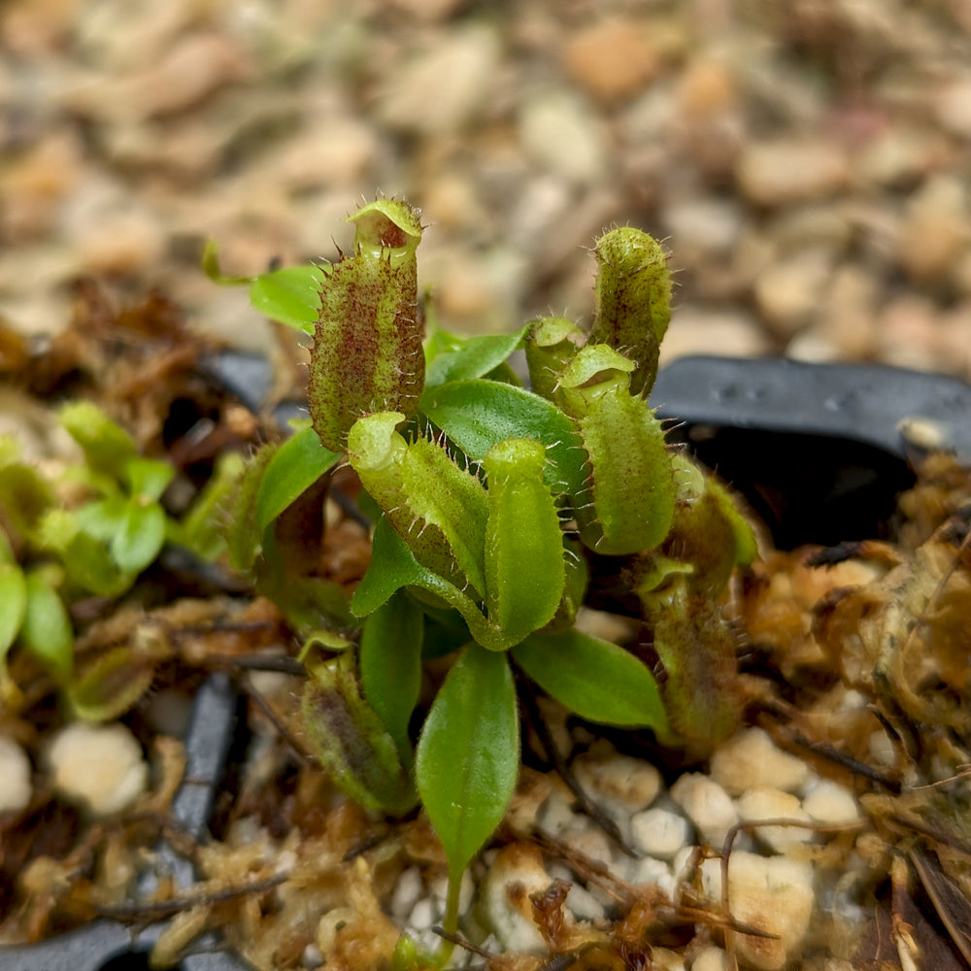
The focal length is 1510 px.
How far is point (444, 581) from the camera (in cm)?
7.9
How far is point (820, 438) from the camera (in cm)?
10.3
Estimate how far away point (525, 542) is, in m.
0.077
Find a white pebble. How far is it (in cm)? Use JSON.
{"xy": [514, 897], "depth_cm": 8.6}
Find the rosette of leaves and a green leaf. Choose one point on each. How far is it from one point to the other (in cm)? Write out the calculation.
Rosette of leaves: pixel (499, 526), depth ≈ 7.6 cm
Green leaf: pixel (470, 754), depth ≈ 8.2 cm
Offset in the image plane ≈ 1.3 cm
Depth offset = 8.2 − 7.6 = 0.6 cm
Straight-line distance = √(offset in the image plane² + depth offset²) = √(1.3² + 0.6²) = 1.4 cm
